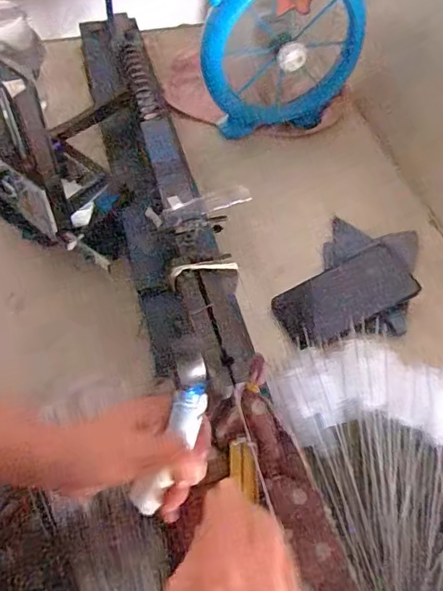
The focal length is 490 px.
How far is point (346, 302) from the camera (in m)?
0.571
